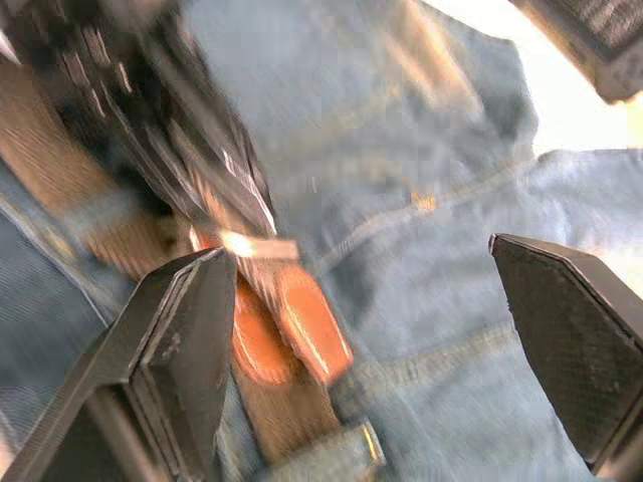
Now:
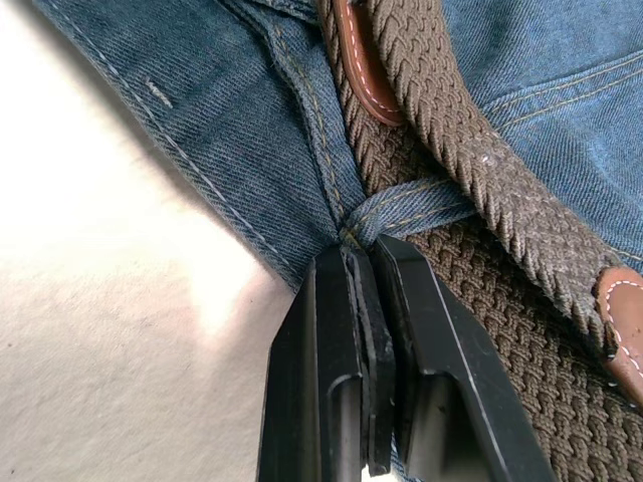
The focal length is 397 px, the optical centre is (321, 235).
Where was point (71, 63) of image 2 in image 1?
out of view
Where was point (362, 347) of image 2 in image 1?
on the gripper
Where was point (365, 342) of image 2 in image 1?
on the gripper
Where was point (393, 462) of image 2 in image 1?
out of view
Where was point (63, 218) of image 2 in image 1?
out of view
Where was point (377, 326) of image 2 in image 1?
on the gripper
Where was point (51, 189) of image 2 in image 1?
out of view
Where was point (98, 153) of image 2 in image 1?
out of view
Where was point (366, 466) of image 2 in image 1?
out of view
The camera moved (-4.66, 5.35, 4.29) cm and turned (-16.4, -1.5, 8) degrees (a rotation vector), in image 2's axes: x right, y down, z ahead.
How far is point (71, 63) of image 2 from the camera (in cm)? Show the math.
Same point in image 1: out of view, so can't triangulate
Estimated depth ~ 9.7 cm
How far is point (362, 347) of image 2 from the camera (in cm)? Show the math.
Same point in image 1: it moves with the camera, so can't triangulate
Estimated depth ~ 6.2 cm
